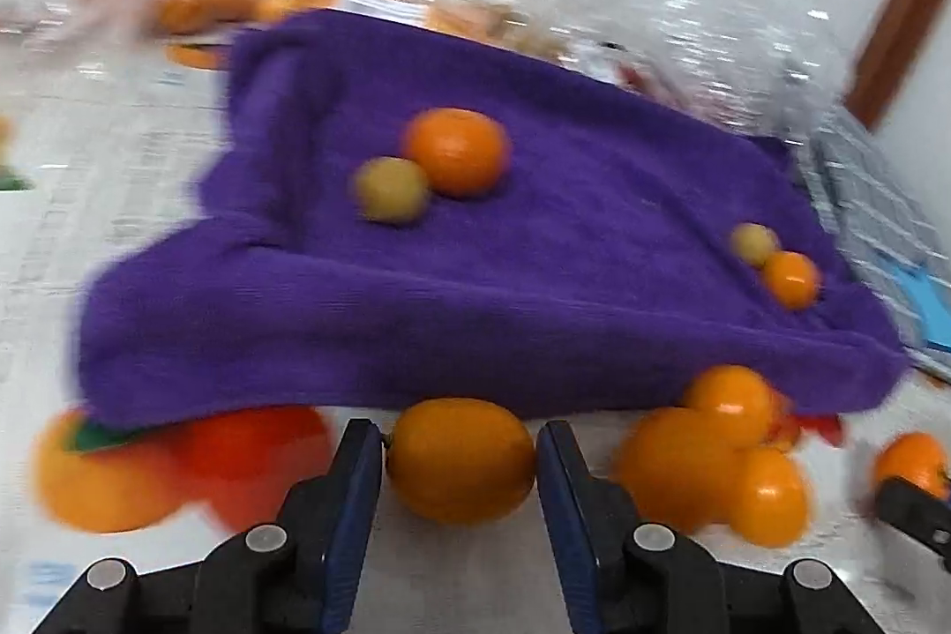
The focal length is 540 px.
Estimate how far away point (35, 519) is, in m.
0.093
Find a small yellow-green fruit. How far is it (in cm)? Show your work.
Pixel: (390, 189)
Edge pixels: (353, 190), (428, 190)
Size in the image = 428 − 353 = 75 px
Physical size ≈ 2.8 cm
Depth = focal length × physical size / size in the image = 540 × 2.8 / 75 = 20.2 cm
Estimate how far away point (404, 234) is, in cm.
20.2
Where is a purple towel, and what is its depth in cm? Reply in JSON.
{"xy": [591, 284], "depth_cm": 21.9}
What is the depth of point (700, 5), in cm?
36.4
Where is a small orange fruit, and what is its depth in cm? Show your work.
Pixel: (464, 148)
Edge pixels: (402, 142), (508, 163)
Size in the image = √((508 − 402)² + (163 − 142)²) = 108 px
Physical size ≈ 4.5 cm
Depth = focal length × physical size / size in the image = 540 × 4.5 / 108 = 22.5 cm
